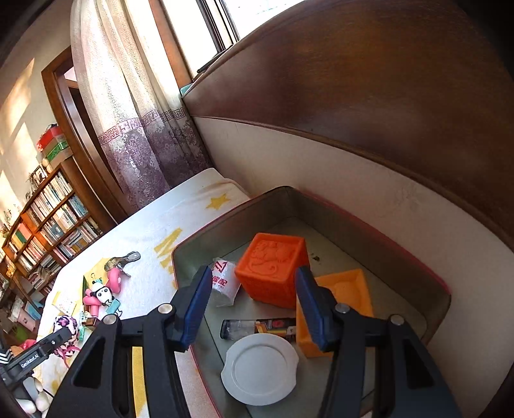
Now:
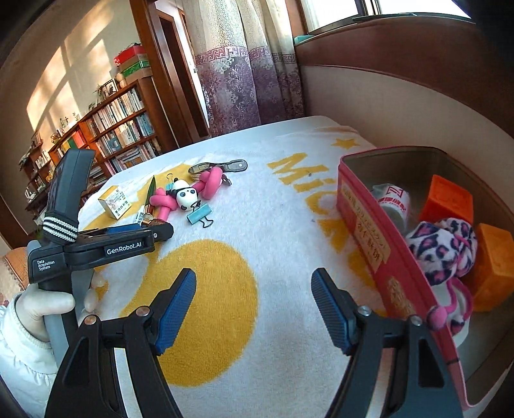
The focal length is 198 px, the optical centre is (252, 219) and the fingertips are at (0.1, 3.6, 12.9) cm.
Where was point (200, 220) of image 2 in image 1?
[115, 311]
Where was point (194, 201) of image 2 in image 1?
[107, 297]
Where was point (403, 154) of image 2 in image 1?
[246, 210]
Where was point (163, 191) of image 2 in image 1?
[89, 293]
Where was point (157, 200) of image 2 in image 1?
[87, 301]
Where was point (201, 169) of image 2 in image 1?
[111, 265]
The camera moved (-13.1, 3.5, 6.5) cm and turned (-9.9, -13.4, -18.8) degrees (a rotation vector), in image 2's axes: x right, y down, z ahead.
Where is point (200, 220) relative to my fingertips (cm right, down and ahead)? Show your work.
In image 1: (115, 311)
Lens distortion: too large to triangulate
Estimated depth: about 25.5 cm
Right of the camera: about -6.9 cm
Down from the camera: about 0.1 cm
From the fingertips = (right, down, depth) - fingertips = (-6.9, 0.1, 25.5) - (0.1, 3.6, 12.9) = (-7.0, -3.5, 12.6) cm
Between the fingers? no
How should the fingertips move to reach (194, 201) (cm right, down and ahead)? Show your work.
In image 1: (107, 297)
Lens distortion: too large to triangulate
Estimated depth: about 26.9 cm
Right of the camera: about -8.2 cm
Down from the camera: about -2.6 cm
From the fingertips = (right, down, depth) - fingertips = (-8.2, -2.6, 26.9) - (0.1, 3.6, 12.9) = (-8.3, -6.2, 14.0) cm
Between the fingers? no
